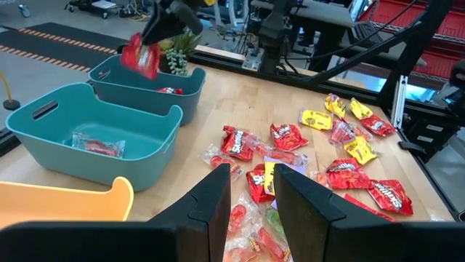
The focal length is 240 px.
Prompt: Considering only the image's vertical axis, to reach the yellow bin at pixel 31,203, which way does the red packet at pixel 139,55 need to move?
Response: Down.

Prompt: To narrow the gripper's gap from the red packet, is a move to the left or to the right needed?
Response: Left.

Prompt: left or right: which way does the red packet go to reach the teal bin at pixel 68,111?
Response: Left.

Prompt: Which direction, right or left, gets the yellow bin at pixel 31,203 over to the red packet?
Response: Right.

